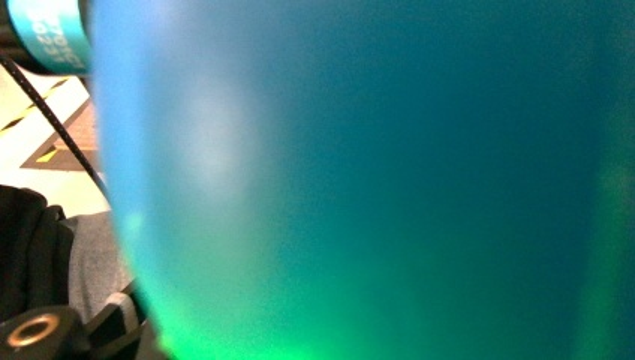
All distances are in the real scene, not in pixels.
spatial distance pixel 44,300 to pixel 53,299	0.008 m.
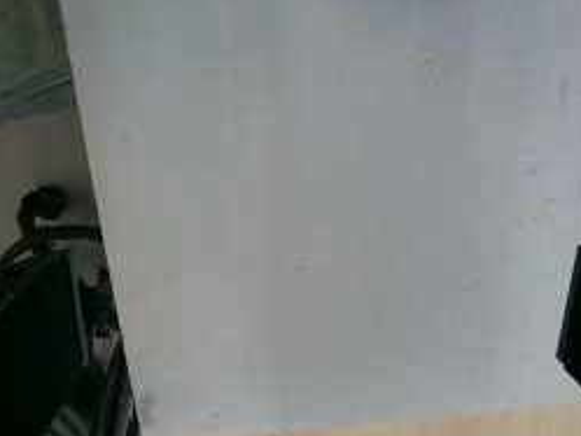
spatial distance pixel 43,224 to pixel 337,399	0.735 m.
